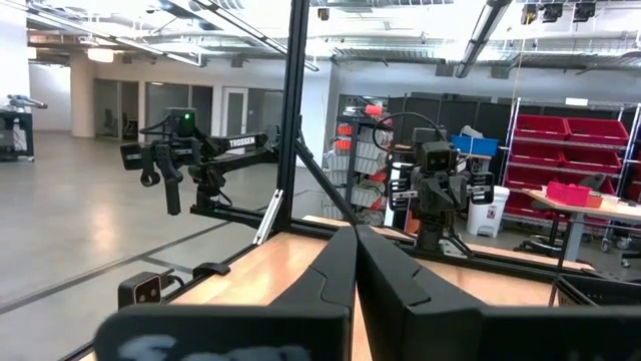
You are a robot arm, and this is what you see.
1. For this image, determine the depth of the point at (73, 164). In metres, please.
4.86
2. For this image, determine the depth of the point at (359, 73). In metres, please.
4.43
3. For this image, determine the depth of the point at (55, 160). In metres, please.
4.91
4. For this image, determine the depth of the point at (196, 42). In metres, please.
4.47
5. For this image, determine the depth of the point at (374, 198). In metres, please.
2.89
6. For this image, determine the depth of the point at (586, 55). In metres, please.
3.68
